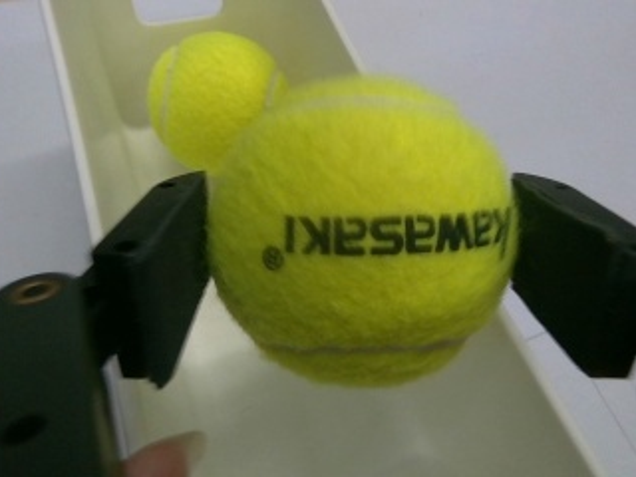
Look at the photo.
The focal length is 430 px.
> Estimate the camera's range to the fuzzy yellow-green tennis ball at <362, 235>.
roughly 63 millimetres
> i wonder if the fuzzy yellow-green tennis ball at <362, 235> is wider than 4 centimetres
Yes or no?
yes
